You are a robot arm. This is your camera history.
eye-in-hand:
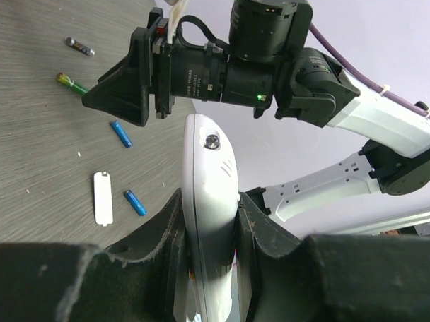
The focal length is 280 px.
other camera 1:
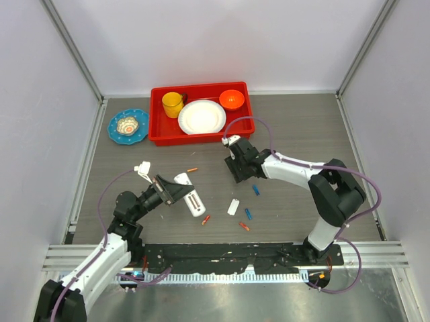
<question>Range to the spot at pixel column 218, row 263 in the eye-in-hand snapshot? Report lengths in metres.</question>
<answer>0.105 m</answer>
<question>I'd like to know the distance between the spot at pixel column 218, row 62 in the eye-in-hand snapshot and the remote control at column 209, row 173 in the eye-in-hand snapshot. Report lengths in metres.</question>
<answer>0.214 m</answer>
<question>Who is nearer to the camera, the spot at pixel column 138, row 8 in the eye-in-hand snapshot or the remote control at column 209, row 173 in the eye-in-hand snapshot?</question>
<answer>the remote control at column 209, row 173 in the eye-in-hand snapshot</answer>
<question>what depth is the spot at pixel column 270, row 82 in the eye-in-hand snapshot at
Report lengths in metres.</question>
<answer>0.284 m</answer>
